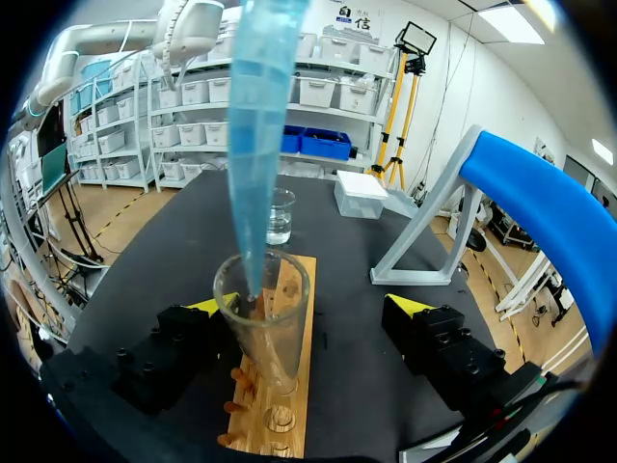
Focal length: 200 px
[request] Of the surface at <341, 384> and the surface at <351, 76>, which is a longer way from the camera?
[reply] surface at <351, 76>
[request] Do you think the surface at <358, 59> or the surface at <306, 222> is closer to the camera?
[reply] surface at <306, 222>
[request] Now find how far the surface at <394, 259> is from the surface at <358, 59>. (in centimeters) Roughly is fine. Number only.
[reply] 178
